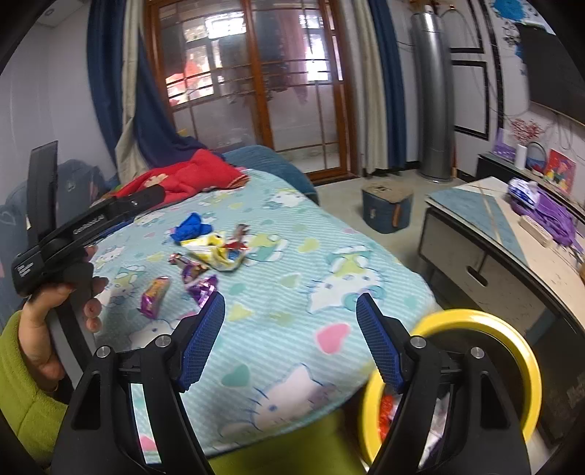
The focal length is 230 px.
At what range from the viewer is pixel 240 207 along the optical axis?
19.29 inches

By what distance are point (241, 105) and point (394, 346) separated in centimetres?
198.4

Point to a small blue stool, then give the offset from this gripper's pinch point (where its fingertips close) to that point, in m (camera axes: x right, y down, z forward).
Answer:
[388,210], offset (0.555, -0.204, 1.063)

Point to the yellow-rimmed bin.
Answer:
(527, 351)

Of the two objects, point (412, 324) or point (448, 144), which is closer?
point (412, 324)

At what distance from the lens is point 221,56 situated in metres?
1.32

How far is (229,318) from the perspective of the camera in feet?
0.78

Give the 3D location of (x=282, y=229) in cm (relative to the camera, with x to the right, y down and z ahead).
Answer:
(-1.4, -1.8, 38.9)

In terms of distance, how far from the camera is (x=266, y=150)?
1.36 metres

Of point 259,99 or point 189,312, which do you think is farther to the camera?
point 259,99

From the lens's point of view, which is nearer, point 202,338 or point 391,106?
point 202,338

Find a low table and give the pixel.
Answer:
[512,234]

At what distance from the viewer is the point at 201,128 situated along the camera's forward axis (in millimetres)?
1611

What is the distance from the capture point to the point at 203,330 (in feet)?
0.28

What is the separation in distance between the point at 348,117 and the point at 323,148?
1.368 feet

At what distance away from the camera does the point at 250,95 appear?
1.58 metres

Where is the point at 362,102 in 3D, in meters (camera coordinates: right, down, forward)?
(0.652, -1.246, 1.691)

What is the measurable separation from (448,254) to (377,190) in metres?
0.68

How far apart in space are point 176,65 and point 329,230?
1.95 metres

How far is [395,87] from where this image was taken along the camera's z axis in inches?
59.26
